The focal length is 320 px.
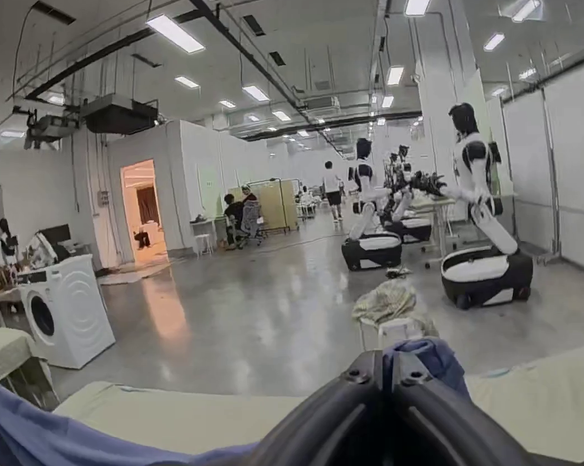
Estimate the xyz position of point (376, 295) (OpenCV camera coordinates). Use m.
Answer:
(0.366, 0.281, 1.361)

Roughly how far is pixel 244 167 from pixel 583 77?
7.675m

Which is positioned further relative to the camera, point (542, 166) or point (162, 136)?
point (162, 136)

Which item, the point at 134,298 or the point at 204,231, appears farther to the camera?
the point at 204,231

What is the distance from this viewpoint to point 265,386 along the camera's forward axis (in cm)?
181.6

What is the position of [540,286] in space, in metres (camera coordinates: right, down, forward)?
(1.996, 0.474, 2.018)

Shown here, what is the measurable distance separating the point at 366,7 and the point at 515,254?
6489 millimetres

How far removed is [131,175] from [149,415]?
307.34 inches

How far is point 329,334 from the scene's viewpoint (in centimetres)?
234.6

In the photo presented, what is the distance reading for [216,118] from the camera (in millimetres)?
8444

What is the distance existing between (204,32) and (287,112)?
311.9 centimetres

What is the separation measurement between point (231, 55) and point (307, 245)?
538.0 cm

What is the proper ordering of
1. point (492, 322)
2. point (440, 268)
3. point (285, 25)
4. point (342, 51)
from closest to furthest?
point (492, 322) → point (440, 268) → point (285, 25) → point (342, 51)

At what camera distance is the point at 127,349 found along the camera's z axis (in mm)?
2657

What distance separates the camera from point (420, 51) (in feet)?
16.135

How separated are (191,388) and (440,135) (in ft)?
17.628

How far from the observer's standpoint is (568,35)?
506.7 centimetres

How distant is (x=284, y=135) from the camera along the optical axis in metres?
8.064

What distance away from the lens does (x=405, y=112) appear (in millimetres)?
7531

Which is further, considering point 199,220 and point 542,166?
point 199,220

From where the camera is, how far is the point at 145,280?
17.806 ft

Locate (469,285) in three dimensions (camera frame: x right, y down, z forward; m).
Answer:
(1.224, 0.385, 1.961)

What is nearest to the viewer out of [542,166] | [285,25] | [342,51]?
[542,166]
